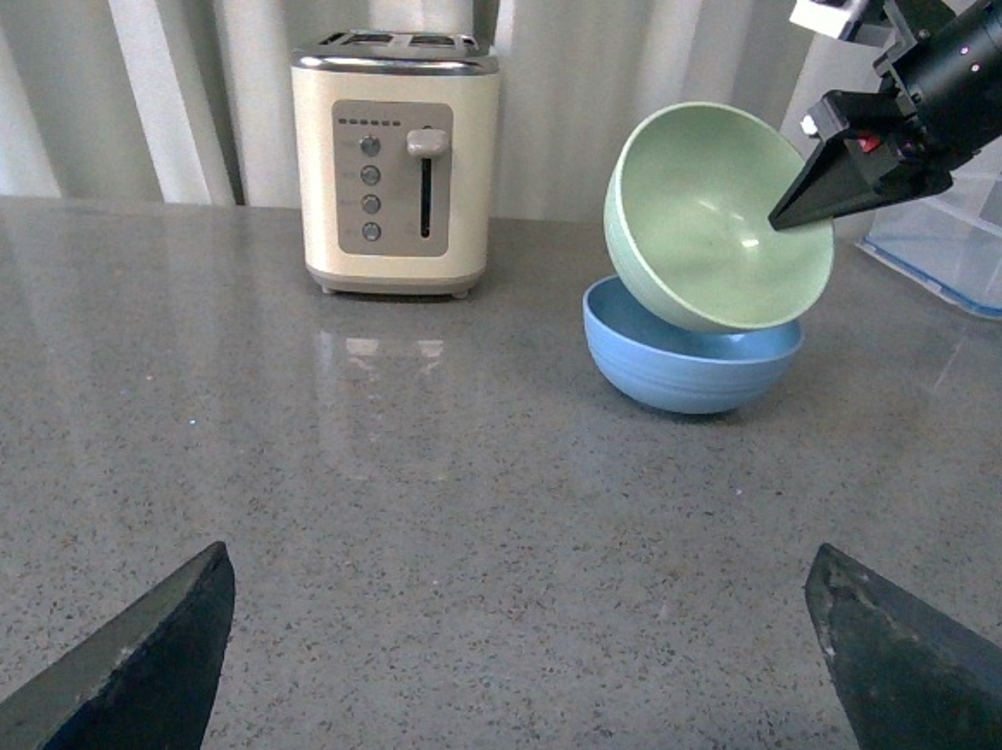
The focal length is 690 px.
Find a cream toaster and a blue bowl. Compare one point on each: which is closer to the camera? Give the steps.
Cream toaster: at (394, 107), depth ~ 47.3 cm
Blue bowl: at (675, 369), depth ~ 38.4 cm
Depths: 38.4 < 47.3
Closer to the camera: blue bowl
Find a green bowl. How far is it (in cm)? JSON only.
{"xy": [701, 176], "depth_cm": 44.4}
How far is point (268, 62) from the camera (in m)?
0.692
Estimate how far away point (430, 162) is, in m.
0.497
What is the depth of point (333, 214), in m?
0.515
